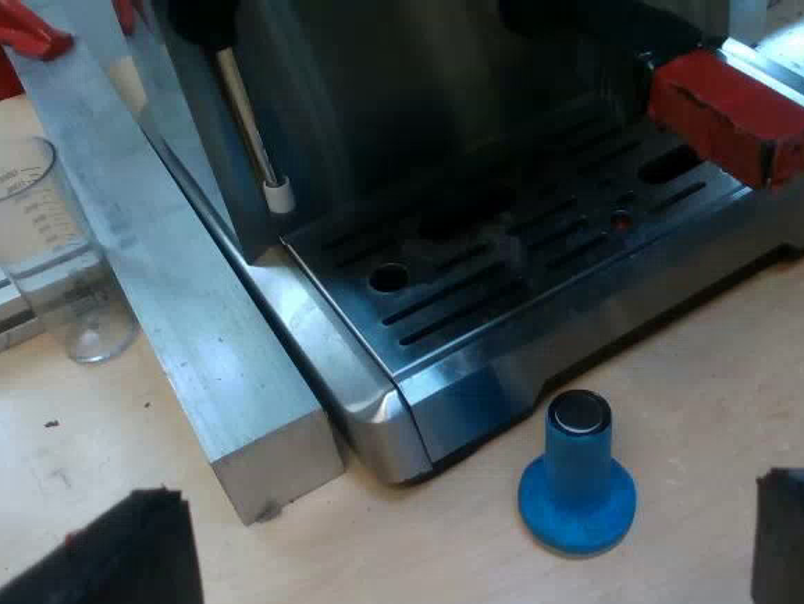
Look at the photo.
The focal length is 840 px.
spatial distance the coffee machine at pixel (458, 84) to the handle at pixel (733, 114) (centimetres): 22
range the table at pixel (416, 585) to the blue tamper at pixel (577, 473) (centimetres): 9
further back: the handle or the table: table
